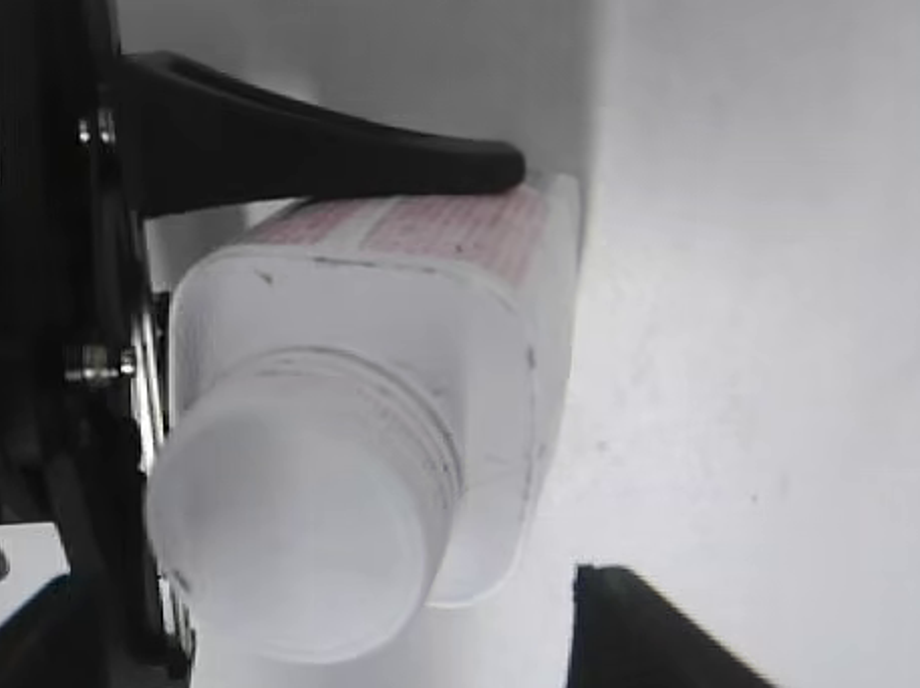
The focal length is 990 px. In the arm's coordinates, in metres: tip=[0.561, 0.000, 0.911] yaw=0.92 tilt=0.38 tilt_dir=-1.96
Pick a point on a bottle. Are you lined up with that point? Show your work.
Bottle: at (476, 334)
Going straight down, the gripper lands at: (347, 630)
Offset right in the picture ≈ 0.006 m
Offset up in the picture ≈ 0.028 m
Picture right, in the arm's axes = (cos(yaw), sin(yaw)) = (cos(0.92), sin(0.92)) = (0.606, 0.796)
Picture up, in the arm's axes = (-sin(yaw), cos(yaw)) = (-0.796, 0.606)
Move = offset right * picture right + offset up * picture up = 0.006 * (0.606, 0.796) + 0.028 * (-0.796, 0.606) = (-0.019, 0.022) m
Goal = tip + move = (0.561, 0.000) + (-0.019, 0.022) = (0.542, 0.022) m
Distance to move = sqrt((-0.019)^2 + 0.022^2) = 0.029 m
Lined up (within 0.02 m)? 0.029 >= 0.02, so no
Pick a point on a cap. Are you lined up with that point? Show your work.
Cap: at (294, 524)
Going straight down, the gripper lands at: (347, 630)
Offset right in the picture ≈ -0.008 m
Offset up in the picture ≈ 0.014 m
Picture right, in the arm's axes = (cos(yaw), sin(yaw)) = (cos(0.92), sin(0.92)) = (0.606, 0.796)
Picture up, in the arm's axes = (-sin(yaw), cos(yaw)) = (-0.796, 0.606)
Move = offset right * picture right + offset up * picture up = -0.008 * (0.606, 0.796) + 0.014 * (-0.796, 0.606) = (-0.016, 0.002) m
Goal = tip + move = (0.561, 0.000) + (-0.016, 0.002) = (0.545, 0.002) m
Distance to move = sqrt((-0.016)^2 + 0.002^2) = 0.016 m
Lined up (within 0.02 m)? 0.016 < 0.02, so yes
